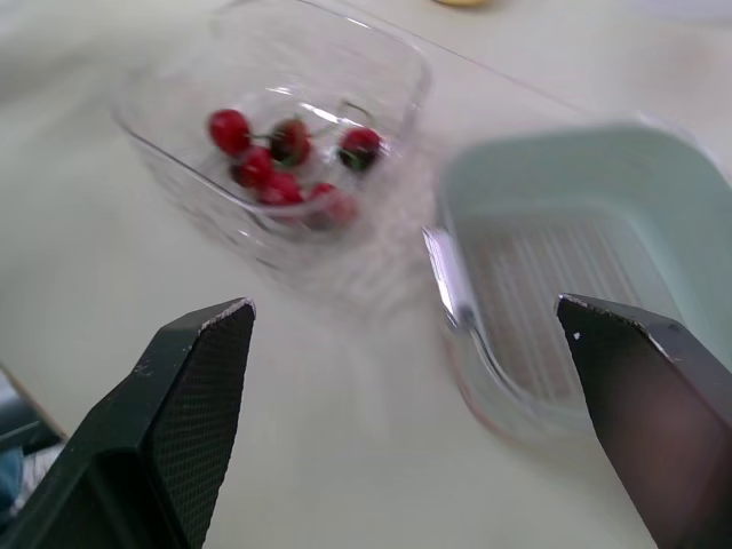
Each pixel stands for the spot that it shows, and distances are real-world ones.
how far is it the spot at pixel (x=482, y=60) to the spot at pixel (x=375, y=265) Answer: 23 centimetres
Say which is more distant from the camera: the spot at pixel (x=490, y=244) or the spot at pixel (x=463, y=398). Answer: The spot at pixel (x=490, y=244)
I need to know which is nearer the camera, the spot at pixel (x=482, y=60) or the spot at pixel (x=333, y=293). Answer: The spot at pixel (x=333, y=293)
Estimate how far from the lens the spot at pixel (x=550, y=225) is. Answer: 28 centimetres
